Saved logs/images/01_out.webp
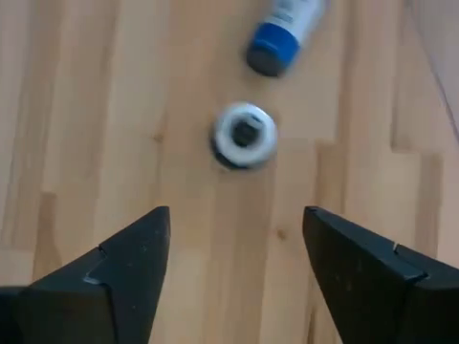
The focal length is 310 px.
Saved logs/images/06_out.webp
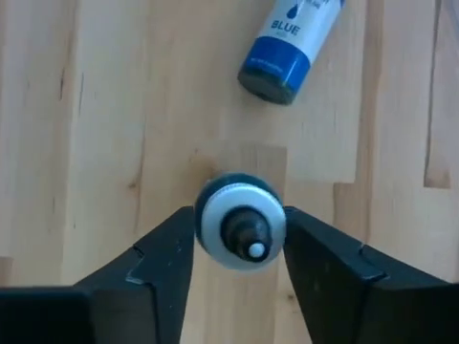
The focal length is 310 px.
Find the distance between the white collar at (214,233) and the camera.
9.5 centimeters.
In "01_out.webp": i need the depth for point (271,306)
23.7 centimeters.
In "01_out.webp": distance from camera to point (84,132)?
23.1 centimeters.
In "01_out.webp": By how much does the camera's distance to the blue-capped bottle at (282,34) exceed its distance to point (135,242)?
14.2 centimeters.
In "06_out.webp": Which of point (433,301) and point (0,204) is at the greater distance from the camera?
Point (0,204).
